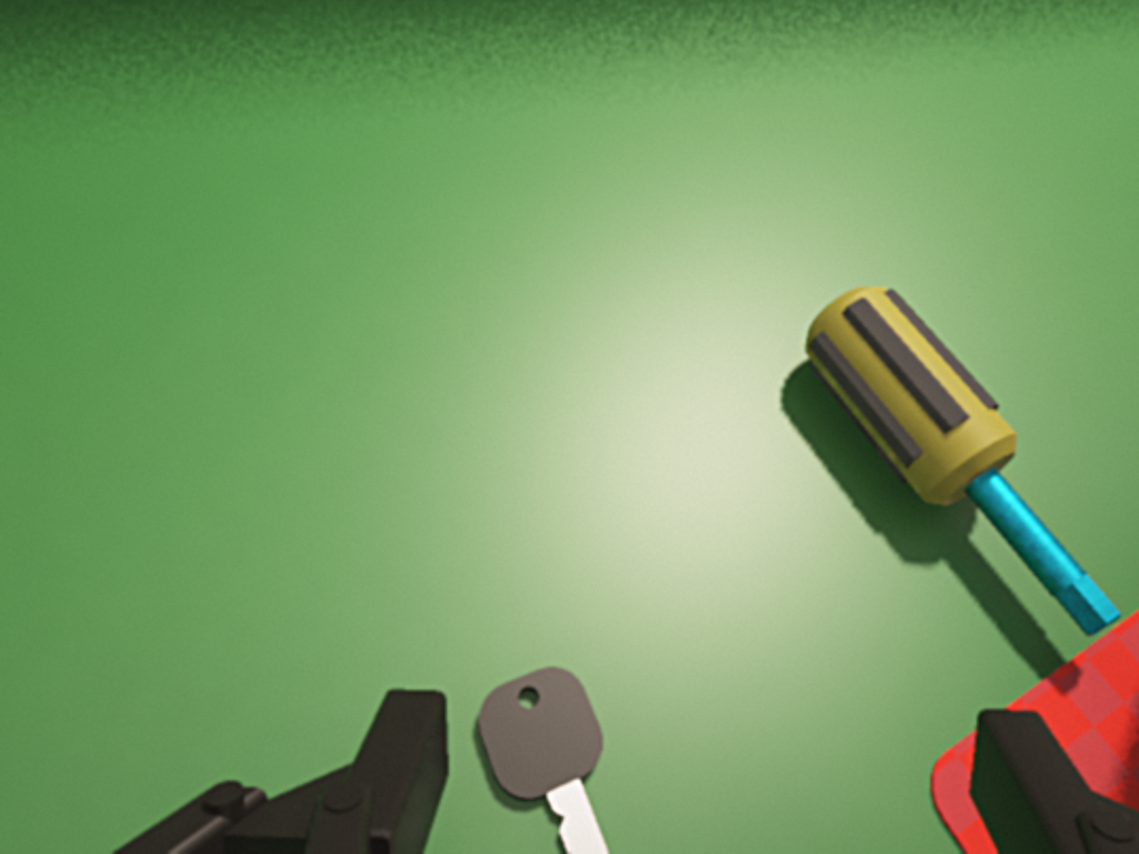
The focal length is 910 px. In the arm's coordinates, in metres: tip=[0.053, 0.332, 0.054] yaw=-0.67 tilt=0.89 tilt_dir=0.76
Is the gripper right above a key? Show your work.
Key: pixel (547, 749)
Spot straight below the gripper: (662, 792)
Offset right in the image ≈ -0.022 m
Offset up in the image ≈ 0.005 m
Image right, in the arm's axes = (cos(yaw), sin(yaw)) = (cos(-0.67), sin(-0.67)) = (0.784, -0.621)
Image up, in the arm's axes = (-sin(yaw), cos(yaw)) = (0.621, 0.784)
Move = offset right · image right + offset up · image up = -0.022 · (0.784, -0.621) + 0.005 · (0.621, 0.784) = (-0.014, 0.018) m
Target = tip + move = (0.053, 0.332) + (-0.014, 0.018) = (0.039, 0.350) m
Distance to move = √((-0.014)² + 0.018²) = 0.023 m
Lined up (within 0.02 m)? 0.023 ≥ 0.02, so no
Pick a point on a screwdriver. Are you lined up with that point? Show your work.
Screwdriver: pixel (939, 431)
Spot straight below the gripper: (662, 792)
Offset right in the image ≈ 0.057 m
Offset up in the image ≈ 0.072 m
Image right, in the arm's axes = (cos(yaw), sin(yaw)) = (cos(-0.67), sin(-0.67)) = (0.784, -0.621)
Image up, in the arm's axes = (-sin(yaw), cos(yaw)) = (0.621, 0.784)
Move = offset right · image right + offset up · image up = 0.057 · (0.784, -0.621) + 0.072 · (0.621, 0.784) = (0.089, 0.021) m
Target = tip + move = (0.053, 0.332) + (0.089, 0.021) = (0.142, 0.353) m
Distance to move = √(0.089² + 0.021²) = 0.091 m
Lined up (within 0.02 m)? 0.091 ≥ 0.02, so no
